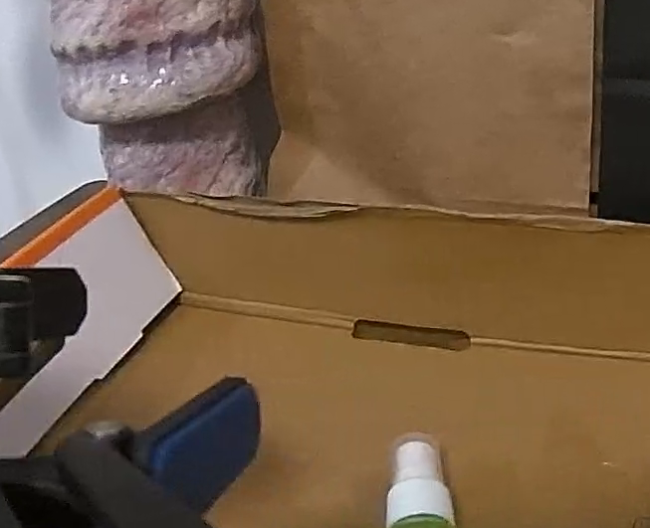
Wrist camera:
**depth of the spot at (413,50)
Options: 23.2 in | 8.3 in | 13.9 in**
13.9 in

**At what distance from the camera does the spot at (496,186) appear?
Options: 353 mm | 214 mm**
353 mm

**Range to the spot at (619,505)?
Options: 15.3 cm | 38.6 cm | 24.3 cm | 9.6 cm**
24.3 cm

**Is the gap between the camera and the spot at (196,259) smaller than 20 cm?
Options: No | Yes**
No

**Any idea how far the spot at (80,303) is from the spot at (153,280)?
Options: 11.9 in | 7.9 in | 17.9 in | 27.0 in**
7.9 in

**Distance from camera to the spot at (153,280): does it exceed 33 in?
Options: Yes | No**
No

